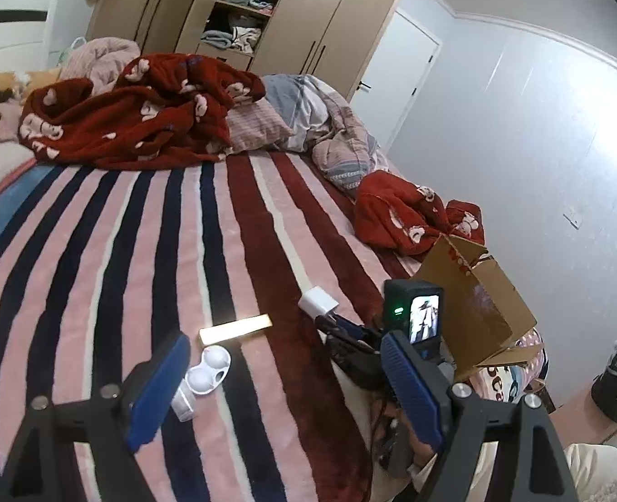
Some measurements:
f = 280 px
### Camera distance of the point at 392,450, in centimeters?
Seen from the camera, the point at 392,450 lies at a depth of 23.0 cm.

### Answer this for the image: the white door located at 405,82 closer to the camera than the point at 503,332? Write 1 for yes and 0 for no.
0

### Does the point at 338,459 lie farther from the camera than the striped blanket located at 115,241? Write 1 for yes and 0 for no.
0

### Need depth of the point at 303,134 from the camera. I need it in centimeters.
The point at 303,134 is at a depth of 93.4 cm.

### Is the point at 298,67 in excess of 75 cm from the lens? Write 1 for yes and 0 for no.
1

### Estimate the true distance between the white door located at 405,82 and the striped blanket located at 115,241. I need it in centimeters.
distance from the white door located at 405,82 to the striped blanket located at 115,241 is roughly 324.7 cm

